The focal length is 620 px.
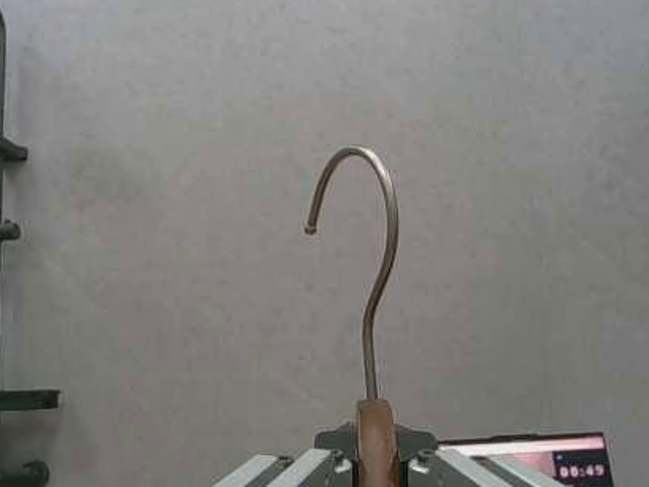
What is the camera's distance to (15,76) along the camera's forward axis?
1500 mm

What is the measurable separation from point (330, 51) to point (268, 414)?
2.719 ft

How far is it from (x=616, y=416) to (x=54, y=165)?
1.35 meters

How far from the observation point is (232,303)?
1.36 m

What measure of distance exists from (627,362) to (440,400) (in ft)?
1.34

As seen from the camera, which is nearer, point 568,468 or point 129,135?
point 568,468

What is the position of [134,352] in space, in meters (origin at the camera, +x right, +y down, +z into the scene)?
(-0.413, 0.239, 1.348)

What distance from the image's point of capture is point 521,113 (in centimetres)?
141.2

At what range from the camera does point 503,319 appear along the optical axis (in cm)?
131.9

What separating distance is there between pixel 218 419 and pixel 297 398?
0.574 feet

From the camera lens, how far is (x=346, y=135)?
1410mm

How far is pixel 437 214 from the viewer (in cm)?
137.4

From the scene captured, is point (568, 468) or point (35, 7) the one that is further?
point (35, 7)

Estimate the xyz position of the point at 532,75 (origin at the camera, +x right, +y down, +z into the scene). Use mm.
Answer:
(471, -378, 1429)

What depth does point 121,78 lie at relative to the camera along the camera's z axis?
1.48 meters

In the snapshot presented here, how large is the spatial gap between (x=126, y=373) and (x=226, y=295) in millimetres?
273

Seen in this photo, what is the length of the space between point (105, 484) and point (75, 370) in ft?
0.83

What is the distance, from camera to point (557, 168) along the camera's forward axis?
1.38 metres

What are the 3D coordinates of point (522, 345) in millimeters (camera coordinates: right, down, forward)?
(425, 217, 1305)

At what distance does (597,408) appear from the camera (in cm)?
126.9
